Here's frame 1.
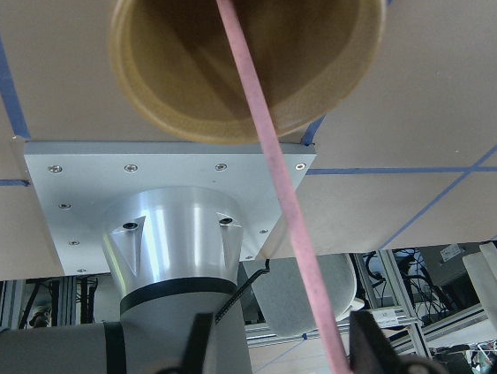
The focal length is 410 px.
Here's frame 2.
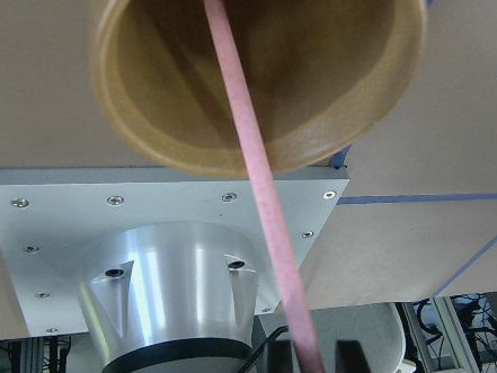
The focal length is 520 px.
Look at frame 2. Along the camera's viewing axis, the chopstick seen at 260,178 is fifteen centimetres out.
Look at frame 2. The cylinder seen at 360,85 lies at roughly fifteen centimetres from the camera.
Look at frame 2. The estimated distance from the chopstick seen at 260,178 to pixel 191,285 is twenty-five centimetres.
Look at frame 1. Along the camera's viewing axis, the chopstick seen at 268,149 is fourteen centimetres out.
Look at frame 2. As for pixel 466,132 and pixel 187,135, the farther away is pixel 466,132.
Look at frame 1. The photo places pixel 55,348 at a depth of thirty-two centimetres.
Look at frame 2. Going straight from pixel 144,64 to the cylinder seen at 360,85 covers six centimetres.
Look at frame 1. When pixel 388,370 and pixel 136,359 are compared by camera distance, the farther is pixel 136,359.
